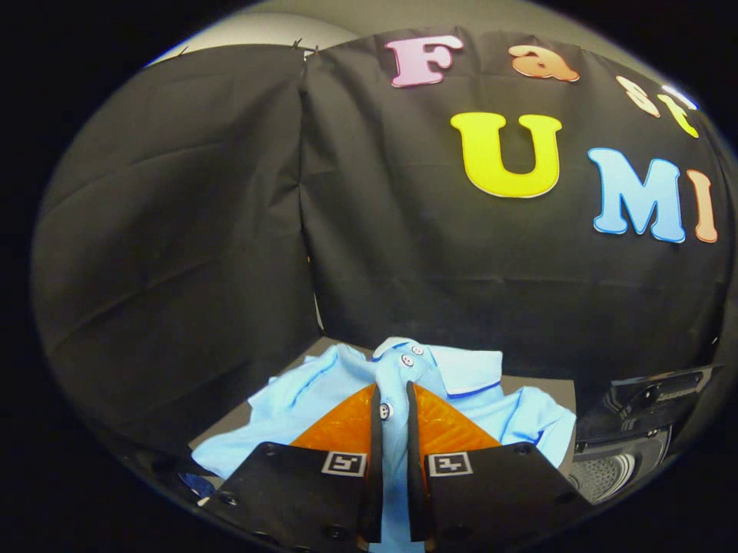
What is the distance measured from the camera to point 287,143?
0.661m

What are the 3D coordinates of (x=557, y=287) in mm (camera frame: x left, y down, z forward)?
(-552, 36, 574)

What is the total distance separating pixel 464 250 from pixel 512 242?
144mm

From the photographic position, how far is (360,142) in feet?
2.100

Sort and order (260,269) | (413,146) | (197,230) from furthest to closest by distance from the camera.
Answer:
(260,269)
(413,146)
(197,230)

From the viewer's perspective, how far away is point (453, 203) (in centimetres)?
63.3

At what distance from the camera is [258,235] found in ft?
2.190

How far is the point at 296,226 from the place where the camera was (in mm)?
761

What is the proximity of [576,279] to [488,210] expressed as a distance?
0.360m

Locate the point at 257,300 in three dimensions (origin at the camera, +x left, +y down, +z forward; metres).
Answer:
(0.338, 0.081, 0.694)

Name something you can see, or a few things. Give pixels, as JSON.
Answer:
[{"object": "light blue polo shirt", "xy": [463, 369]}, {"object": "washing machine", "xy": [613, 472]}]

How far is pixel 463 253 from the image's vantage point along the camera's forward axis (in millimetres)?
673

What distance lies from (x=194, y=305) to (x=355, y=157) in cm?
66.4

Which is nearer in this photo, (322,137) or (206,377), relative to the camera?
(206,377)

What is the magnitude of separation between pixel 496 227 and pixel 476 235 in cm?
6.4

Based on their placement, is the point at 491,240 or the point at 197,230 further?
the point at 491,240

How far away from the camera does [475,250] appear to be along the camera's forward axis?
0.657 meters

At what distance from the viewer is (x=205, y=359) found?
568 millimetres
